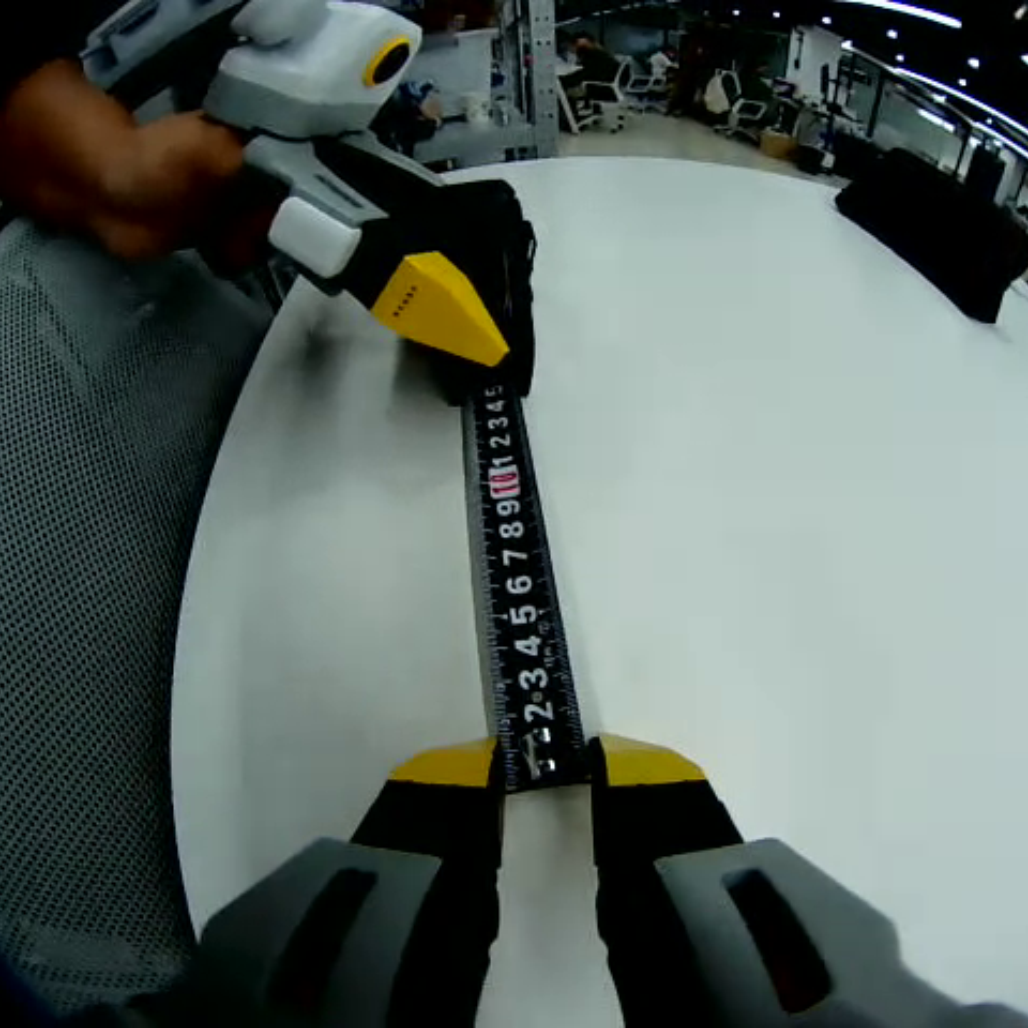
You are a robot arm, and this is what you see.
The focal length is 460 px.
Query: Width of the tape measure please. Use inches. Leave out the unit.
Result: 1.0
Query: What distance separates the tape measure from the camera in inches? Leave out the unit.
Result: 5.0
